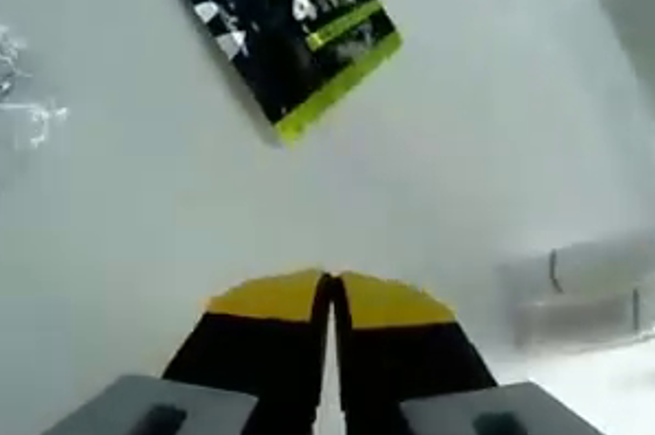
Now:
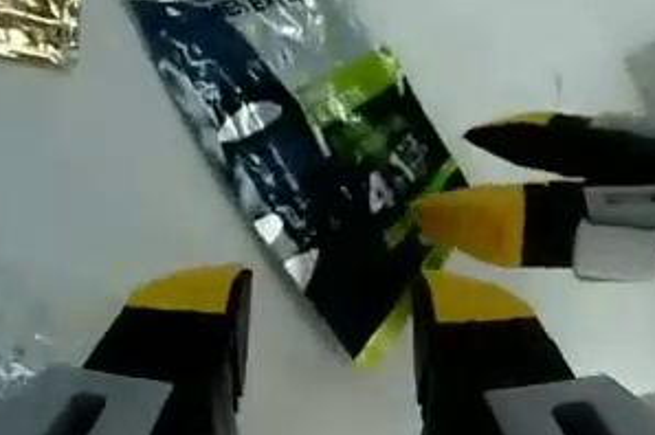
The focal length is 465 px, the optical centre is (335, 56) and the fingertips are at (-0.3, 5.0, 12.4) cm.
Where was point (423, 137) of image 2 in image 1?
out of view
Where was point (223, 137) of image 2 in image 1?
out of view
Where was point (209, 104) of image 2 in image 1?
out of view
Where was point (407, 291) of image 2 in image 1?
[325, 87]
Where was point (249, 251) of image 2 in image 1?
[189, 26]
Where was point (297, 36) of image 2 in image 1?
out of view
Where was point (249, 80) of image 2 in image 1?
out of view
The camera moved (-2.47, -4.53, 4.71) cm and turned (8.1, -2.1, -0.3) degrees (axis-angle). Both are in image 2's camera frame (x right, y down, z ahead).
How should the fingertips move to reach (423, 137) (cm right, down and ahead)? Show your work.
In image 1: out of view, so can't triangulate
Estimated depth ≈ 21.6 cm
Right of the camera = (x - centre x) * depth / focal length = (423 - 335) * 21.6 / 465 = 4.1 cm
Down from the camera = (y - centre y) * depth / focal length = (137 - 56) * 21.6 / 465 = 3.8 cm
From the fingertips = (right, down, depth) - fingertips = (4.1, 3.8, 21.6) - (-0.3, 5.0, 12.4) = (4.4, -1.2, 9.2) cm
Between the fingers? no
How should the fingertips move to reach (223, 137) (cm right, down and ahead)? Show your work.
In image 1: out of view, so can't triangulate
Estimated depth ≈ 14.3 cm
Right of the camera ≈ -3.6 cm
Down from the camera ≈ 2.5 cm
From the fingertips = (right, down, depth) - fingertips = (-3.6, 2.5, 14.3) - (-0.3, 5.0, 12.4) = (-3.3, -2.5, 1.9) cm
Between the fingers? no
